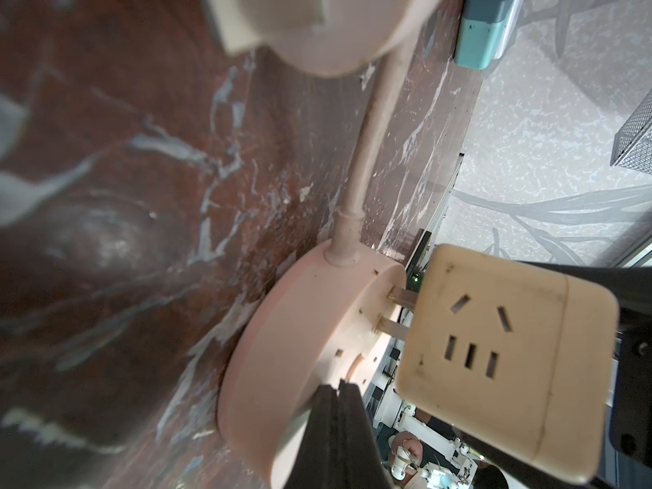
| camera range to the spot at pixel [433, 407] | 8.8 centimetres |
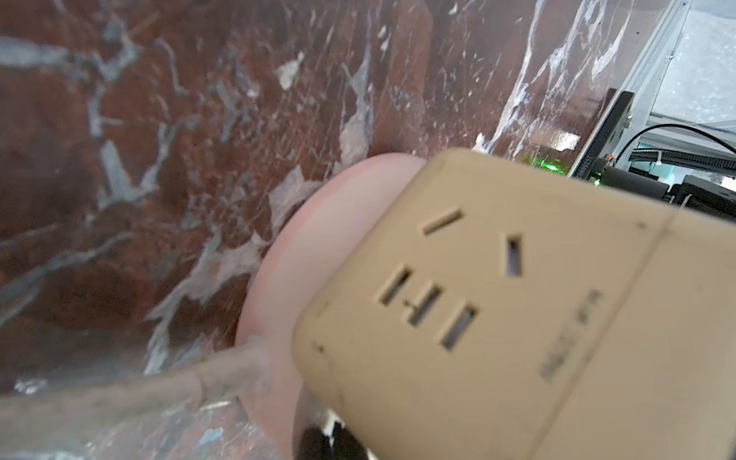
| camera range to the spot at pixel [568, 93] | 26.7 centimetres |
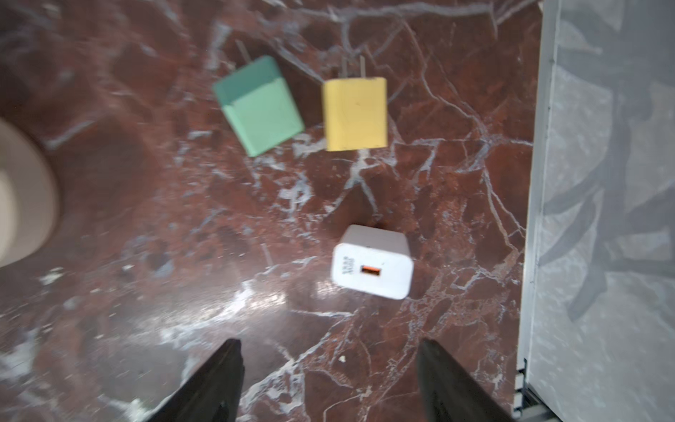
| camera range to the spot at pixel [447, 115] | 20.2 centimetres |
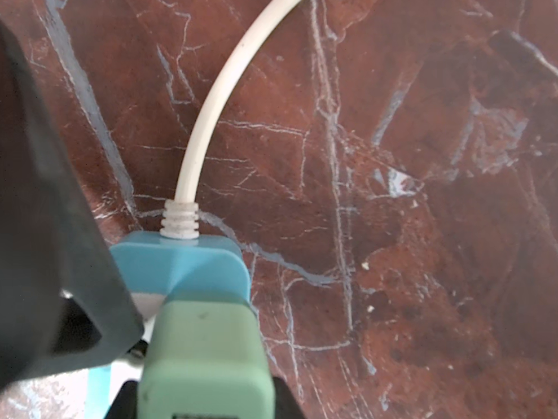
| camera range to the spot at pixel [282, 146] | 15.2 centimetres |
